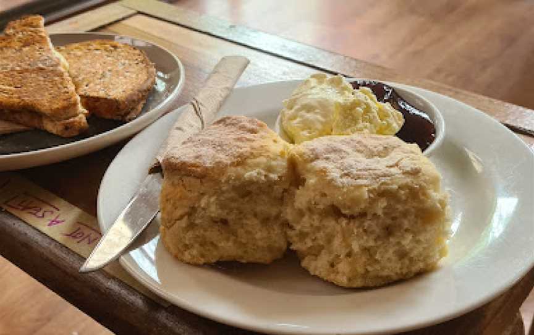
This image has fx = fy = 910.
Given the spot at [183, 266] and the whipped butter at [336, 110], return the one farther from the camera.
whipped butter at [336, 110]
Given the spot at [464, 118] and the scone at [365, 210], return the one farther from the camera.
spot at [464, 118]
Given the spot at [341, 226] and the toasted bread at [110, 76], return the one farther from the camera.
toasted bread at [110, 76]
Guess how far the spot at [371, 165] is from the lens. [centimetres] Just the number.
44.8
